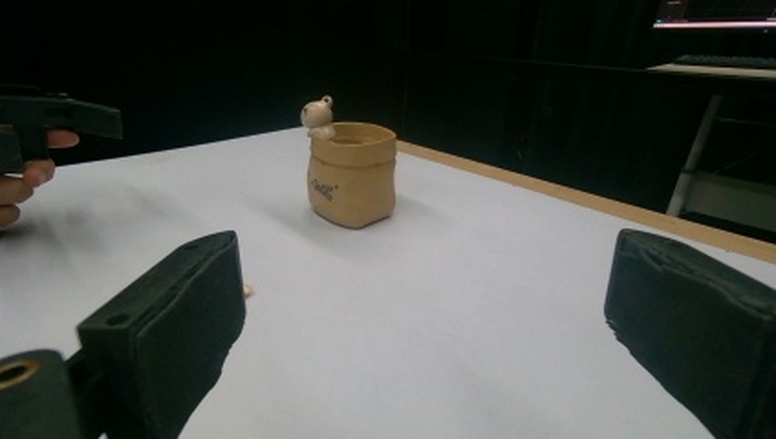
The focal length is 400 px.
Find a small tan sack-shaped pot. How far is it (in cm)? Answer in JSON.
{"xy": [352, 192], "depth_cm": 33.5}
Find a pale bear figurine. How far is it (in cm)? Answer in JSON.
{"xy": [315, 112], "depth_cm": 33.5}
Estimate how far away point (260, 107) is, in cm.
110.7
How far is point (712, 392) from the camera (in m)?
0.064
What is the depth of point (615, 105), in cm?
177.1
